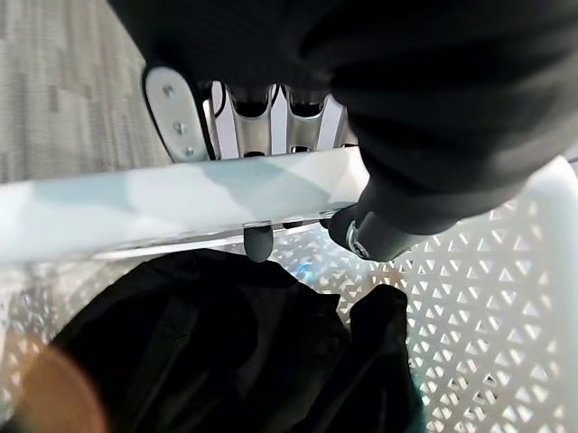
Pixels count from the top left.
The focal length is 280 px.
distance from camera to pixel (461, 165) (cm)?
6.4
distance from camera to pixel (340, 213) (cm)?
11.0
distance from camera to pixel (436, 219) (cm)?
8.2
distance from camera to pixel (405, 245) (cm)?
9.5
